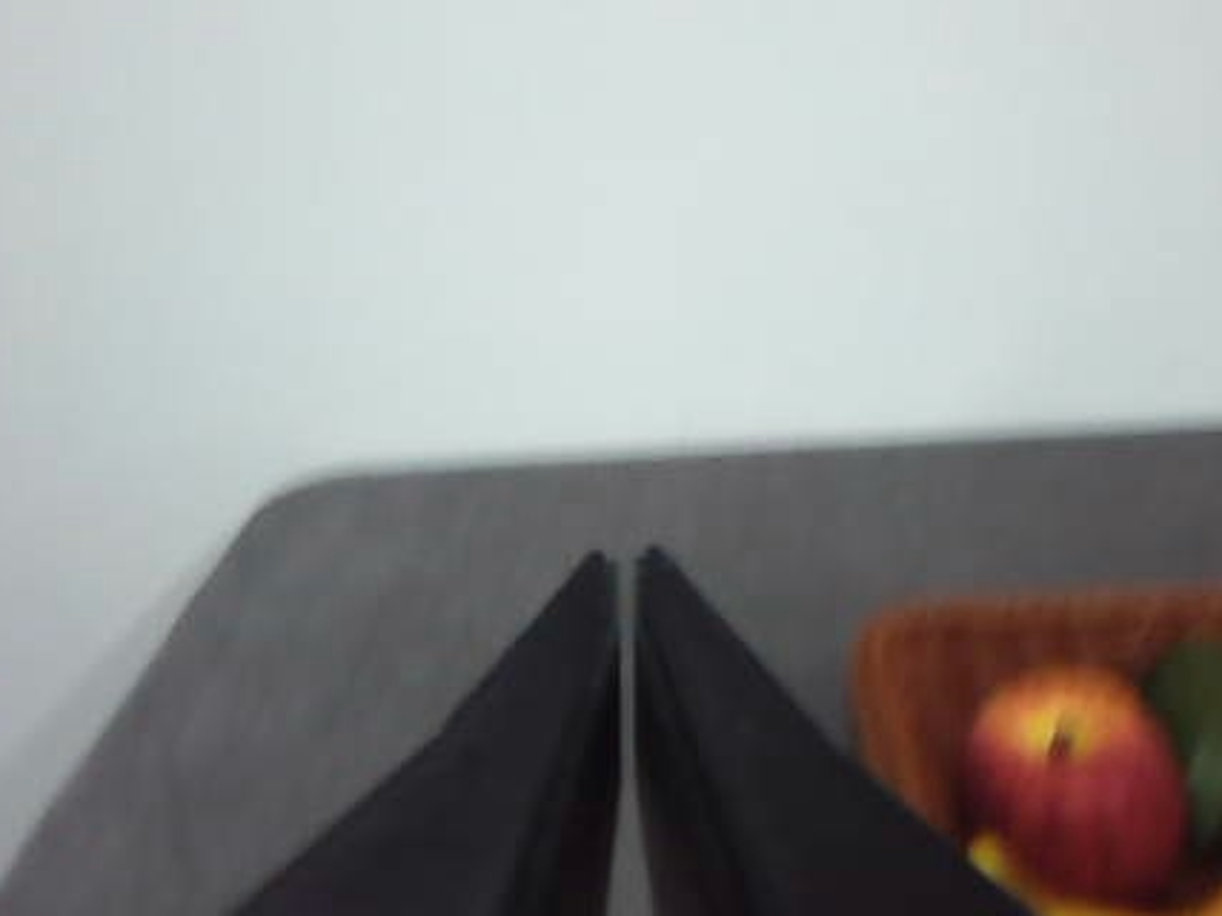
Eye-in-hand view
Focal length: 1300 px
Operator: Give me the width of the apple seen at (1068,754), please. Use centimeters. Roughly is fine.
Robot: roughly 6 centimeters
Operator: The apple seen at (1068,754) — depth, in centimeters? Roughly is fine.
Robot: roughly 40 centimeters
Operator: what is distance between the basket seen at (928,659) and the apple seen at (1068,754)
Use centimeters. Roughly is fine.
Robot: roughly 9 centimeters
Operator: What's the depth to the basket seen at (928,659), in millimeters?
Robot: roughly 491 millimeters
